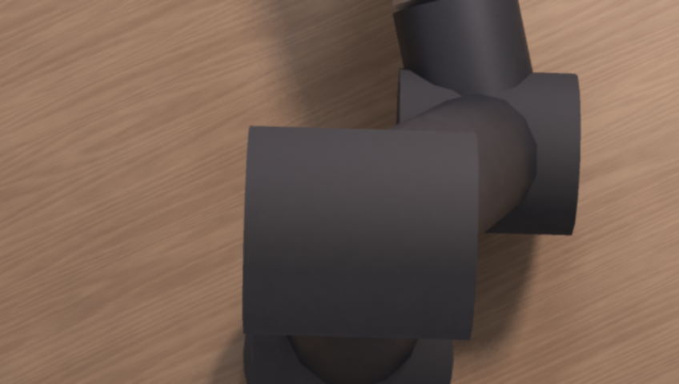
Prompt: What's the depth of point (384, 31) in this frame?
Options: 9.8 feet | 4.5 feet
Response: 4.5 feet

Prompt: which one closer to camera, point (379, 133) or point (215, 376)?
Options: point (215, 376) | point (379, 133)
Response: point (379, 133)

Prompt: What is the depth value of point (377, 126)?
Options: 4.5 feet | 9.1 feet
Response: 4.5 feet

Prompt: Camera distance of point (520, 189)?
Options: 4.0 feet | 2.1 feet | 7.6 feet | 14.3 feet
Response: 4.0 feet

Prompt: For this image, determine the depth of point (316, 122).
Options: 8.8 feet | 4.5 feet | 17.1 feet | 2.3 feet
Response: 4.5 feet

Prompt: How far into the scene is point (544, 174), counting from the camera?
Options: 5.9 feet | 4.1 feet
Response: 4.1 feet

